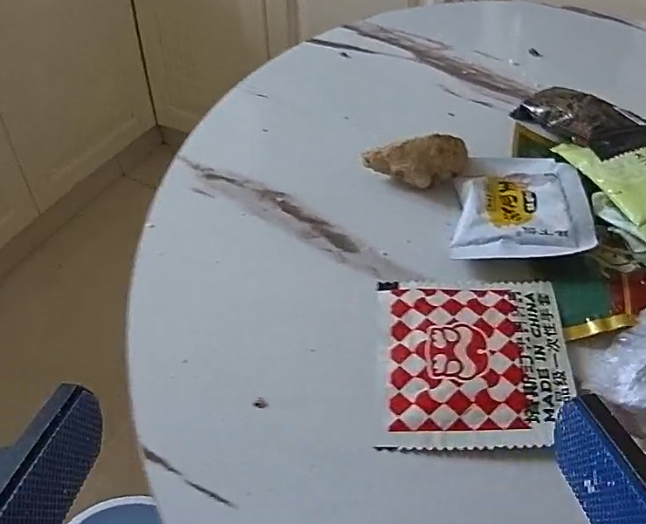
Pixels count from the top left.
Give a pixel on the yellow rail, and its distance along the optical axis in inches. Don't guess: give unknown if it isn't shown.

unknown

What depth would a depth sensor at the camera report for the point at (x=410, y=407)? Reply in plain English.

About 6.8 inches.

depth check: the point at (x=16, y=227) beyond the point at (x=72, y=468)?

Yes.

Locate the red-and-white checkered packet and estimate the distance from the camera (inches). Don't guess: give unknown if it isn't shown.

(x=455, y=370), 7.1 inches

